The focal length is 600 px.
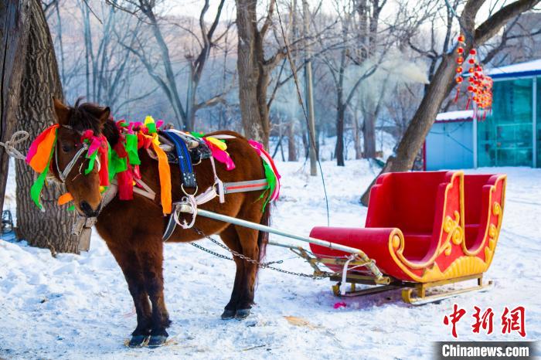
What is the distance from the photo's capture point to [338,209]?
13.2m

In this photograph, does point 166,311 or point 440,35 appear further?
point 440,35

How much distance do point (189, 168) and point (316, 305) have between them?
2.01 metres

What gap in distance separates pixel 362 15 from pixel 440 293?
47.4ft

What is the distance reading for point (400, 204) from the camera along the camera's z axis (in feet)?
22.8

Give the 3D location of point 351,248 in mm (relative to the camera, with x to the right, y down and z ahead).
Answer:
(714, 605, 5297)

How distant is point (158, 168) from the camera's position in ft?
15.1

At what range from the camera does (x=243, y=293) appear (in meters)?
5.46

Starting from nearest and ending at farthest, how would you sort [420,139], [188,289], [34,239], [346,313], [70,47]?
1. [346,313]
2. [188,289]
3. [34,239]
4. [420,139]
5. [70,47]

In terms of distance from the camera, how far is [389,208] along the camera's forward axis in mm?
6887

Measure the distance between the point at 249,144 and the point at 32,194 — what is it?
211cm

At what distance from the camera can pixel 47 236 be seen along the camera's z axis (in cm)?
777

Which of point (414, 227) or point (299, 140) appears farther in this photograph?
point (299, 140)

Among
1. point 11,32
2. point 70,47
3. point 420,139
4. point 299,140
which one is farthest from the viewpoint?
point 299,140

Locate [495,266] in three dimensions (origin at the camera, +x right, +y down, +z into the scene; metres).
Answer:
(2.88, 1.10, 7.65)

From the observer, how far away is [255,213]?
5562mm

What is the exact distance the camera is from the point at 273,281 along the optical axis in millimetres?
6934

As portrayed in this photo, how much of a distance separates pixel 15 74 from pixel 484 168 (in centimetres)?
1900

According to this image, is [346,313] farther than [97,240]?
No

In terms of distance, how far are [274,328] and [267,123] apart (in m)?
8.89

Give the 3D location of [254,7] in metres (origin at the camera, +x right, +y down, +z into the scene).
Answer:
(-0.35, -3.77, 13.08)

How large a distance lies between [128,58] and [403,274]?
875 inches

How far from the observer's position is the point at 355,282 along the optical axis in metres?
5.89
